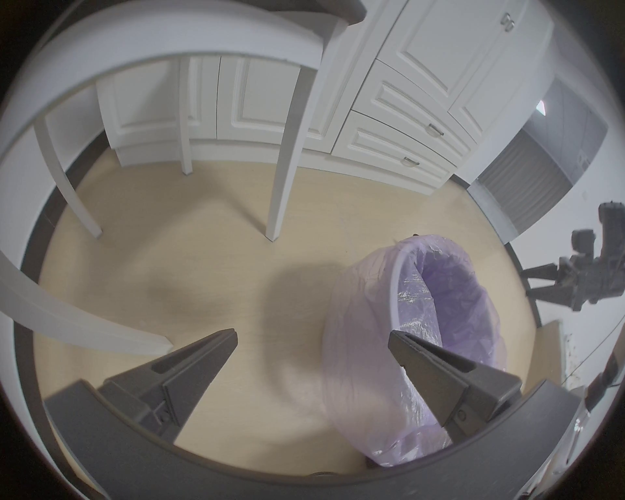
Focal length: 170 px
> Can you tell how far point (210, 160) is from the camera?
499 millimeters
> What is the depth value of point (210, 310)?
289 millimeters
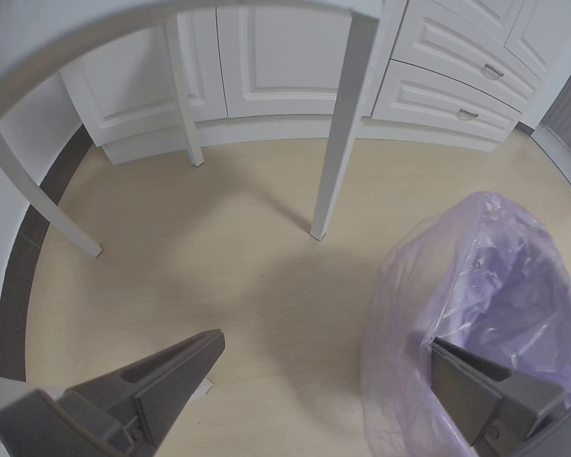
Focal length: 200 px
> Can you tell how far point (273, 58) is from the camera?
373 millimeters
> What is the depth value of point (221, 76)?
394 millimeters
